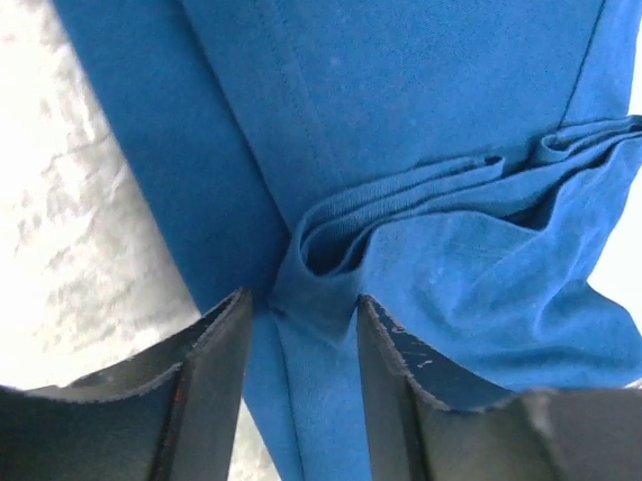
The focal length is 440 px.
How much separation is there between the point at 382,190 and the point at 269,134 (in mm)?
49

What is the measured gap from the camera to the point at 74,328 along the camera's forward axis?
13.7 cm

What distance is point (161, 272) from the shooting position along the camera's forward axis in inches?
5.73

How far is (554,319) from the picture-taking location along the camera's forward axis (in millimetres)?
242

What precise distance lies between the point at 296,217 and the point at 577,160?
14.7cm

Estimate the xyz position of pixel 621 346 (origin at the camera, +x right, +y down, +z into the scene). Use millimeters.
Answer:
(181, 64, 261)

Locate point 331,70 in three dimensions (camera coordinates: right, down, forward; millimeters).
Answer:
(3, -56, 145)

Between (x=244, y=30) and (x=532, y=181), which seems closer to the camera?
(x=244, y=30)

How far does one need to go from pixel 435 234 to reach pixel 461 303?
0.047 m

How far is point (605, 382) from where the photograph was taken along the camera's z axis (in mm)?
257

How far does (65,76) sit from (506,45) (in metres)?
0.160

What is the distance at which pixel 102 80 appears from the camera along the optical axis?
0.116 meters

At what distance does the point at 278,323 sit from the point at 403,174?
0.243 feet

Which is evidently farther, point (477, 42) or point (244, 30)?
point (477, 42)

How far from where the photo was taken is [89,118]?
0.119 metres

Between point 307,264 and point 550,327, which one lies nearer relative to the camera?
point 307,264

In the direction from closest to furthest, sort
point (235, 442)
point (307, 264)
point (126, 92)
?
point (126, 92), point (307, 264), point (235, 442)

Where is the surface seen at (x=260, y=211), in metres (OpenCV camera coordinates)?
(-0.021, -0.010, 0.151)

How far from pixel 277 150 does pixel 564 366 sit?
0.211 m

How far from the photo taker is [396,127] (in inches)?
6.50

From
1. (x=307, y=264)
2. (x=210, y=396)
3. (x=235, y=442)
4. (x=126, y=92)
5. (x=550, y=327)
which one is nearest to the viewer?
(x=210, y=396)

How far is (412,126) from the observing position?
16.8 centimetres

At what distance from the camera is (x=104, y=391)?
0.066 m
